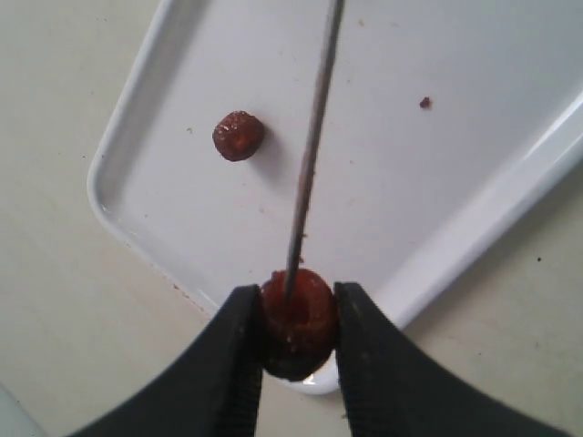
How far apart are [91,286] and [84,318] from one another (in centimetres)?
3.0

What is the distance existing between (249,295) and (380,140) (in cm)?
12.5

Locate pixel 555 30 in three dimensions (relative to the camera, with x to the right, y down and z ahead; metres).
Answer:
(0.102, -0.064, 0.174)

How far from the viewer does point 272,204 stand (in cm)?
24.1

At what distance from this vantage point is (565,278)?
19.7 centimetres

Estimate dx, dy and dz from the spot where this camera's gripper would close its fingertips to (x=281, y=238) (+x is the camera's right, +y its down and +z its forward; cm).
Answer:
(-0.6, -1.0, 12.5)

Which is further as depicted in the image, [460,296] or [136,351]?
[136,351]

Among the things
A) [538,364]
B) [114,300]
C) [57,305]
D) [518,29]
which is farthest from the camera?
[57,305]

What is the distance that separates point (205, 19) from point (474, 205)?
0.157 m

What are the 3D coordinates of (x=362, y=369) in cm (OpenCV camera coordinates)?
(1.4, 3.2, 8.5)

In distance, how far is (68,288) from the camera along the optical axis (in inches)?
12.67

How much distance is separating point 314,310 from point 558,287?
0.474 feet

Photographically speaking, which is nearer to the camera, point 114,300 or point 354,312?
point 354,312

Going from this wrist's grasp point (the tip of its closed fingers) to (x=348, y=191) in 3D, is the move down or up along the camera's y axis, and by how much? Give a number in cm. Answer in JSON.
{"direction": "up", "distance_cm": 3.5}

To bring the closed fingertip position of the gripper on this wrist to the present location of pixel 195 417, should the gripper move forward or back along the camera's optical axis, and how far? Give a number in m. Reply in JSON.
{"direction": "back", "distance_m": 0.057}

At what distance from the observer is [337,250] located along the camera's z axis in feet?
0.769

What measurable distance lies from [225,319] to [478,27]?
0.514 ft

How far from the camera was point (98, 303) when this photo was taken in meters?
0.315

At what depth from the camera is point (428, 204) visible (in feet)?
0.690

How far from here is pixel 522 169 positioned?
0.625 ft

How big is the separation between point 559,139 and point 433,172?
0.165 feet

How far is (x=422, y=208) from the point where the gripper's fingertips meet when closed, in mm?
114

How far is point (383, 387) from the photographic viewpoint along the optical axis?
0.232ft

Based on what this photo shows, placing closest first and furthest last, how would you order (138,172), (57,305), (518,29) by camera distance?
(518,29)
(138,172)
(57,305)

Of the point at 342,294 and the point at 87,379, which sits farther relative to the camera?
the point at 87,379

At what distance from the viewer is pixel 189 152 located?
251 millimetres

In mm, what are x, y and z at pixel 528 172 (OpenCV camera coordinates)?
(100, -11, 189)
